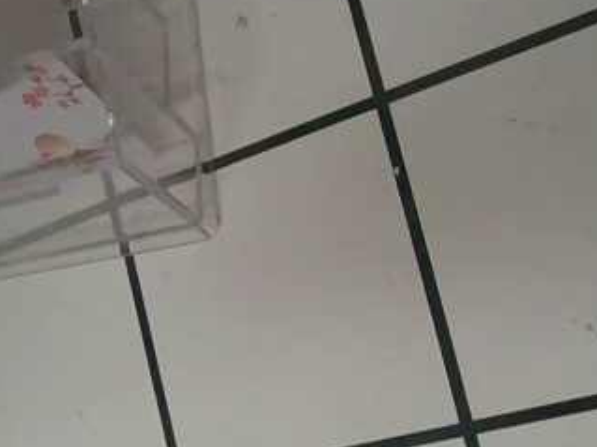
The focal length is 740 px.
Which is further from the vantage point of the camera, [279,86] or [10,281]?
[10,281]

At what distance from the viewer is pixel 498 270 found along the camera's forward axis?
0.21 metres

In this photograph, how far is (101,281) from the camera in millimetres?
262

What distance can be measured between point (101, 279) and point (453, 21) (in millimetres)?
144

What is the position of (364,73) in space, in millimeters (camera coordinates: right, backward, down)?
(20, -229, -44)

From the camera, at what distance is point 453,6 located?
21.9 cm

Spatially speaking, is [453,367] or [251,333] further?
[251,333]

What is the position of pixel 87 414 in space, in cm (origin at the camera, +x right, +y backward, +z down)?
(-7.5, -26.0, 6.8)

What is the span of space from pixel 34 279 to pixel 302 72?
12.5 cm

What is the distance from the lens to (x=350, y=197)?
22.7cm

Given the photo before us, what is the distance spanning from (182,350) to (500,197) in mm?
114

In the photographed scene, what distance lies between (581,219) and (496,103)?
40 millimetres

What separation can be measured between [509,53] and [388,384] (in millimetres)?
101

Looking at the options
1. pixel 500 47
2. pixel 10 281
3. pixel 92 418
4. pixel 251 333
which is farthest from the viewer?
pixel 10 281

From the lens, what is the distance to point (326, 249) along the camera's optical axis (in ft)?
0.75

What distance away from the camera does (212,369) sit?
0.24 m

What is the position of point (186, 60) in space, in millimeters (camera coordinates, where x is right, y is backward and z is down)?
(-37, -254, -53)

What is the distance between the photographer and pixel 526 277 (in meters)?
0.20

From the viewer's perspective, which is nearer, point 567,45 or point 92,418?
point 567,45

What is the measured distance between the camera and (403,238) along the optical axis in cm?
21.9

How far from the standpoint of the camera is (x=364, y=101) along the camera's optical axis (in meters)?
0.23

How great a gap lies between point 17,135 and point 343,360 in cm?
12.4

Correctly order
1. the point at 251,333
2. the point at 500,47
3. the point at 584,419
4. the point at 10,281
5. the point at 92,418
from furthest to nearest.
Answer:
the point at 10,281 > the point at 92,418 > the point at 251,333 > the point at 500,47 > the point at 584,419
